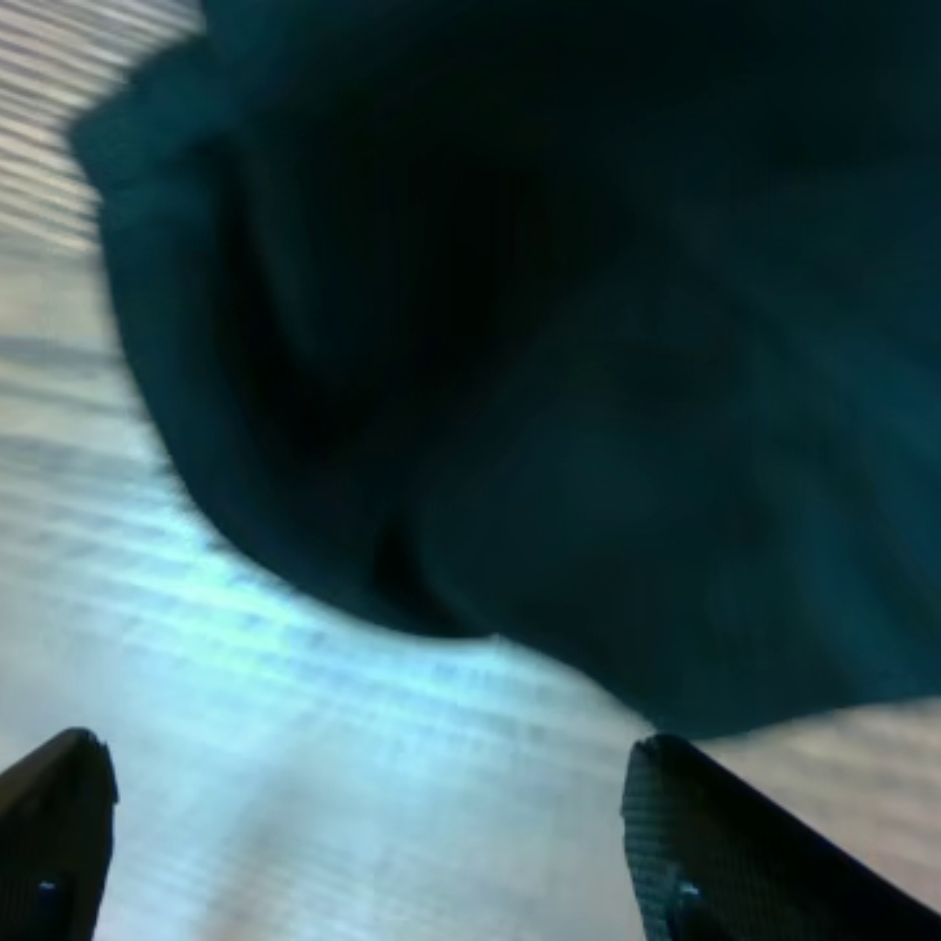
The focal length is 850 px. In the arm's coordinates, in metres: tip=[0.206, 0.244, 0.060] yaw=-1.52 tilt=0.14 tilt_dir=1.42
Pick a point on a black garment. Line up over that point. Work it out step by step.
Black garment: pixel (662, 304)
Where the gripper would land: (411, 543)
Offset right in the image ≈ 0.039 m
Offset up in the image ≈ 0.040 m
Image right, in the arm's axes = (cos(yaw), sin(yaw)) = (cos(-1.52), sin(-1.52)) = (0.051, -0.999)
Image up, in the arm's axes = (-sin(yaw), cos(yaw)) = (0.999, 0.051)
Move = offset right × image right + offset up × image up = 0.039 × (0.051, -0.999) + 0.040 × (0.999, 0.051) = (0.042, -0.037) m
Target = tip + move = (0.206, 0.244) + (0.042, -0.037) = (0.248, 0.207) m
Length of the move = √(0.042² + (-0.037)²) = 0.056 m
Lined up before moving (within 0.02 m)? 0.056 ≥ 0.02, so no
